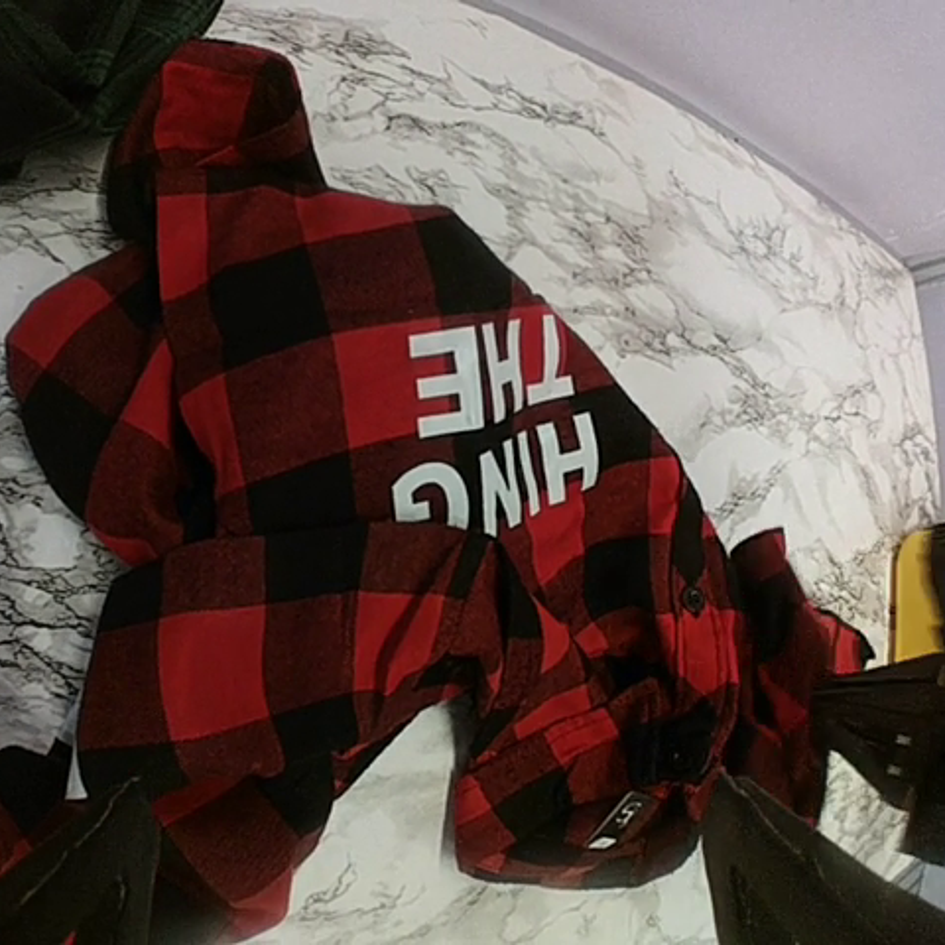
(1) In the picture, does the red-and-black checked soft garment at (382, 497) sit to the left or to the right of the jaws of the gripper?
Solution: left
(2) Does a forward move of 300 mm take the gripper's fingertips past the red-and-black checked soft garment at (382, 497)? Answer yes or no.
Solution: Yes
